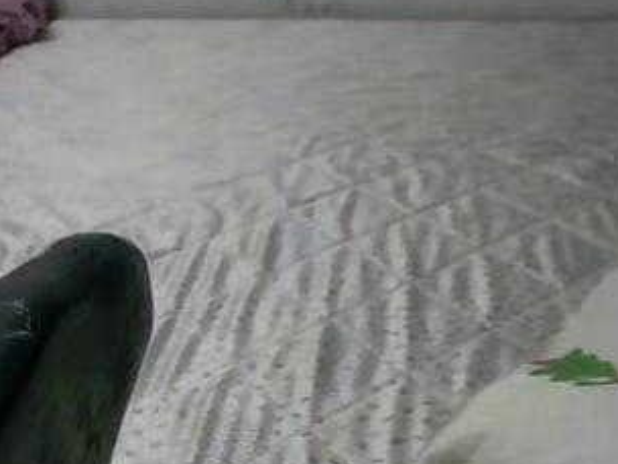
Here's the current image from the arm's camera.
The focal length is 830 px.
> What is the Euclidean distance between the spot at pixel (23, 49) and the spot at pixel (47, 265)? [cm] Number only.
143.4
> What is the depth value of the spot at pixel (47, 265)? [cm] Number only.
8.7
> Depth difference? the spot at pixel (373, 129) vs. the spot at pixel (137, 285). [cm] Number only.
96.1
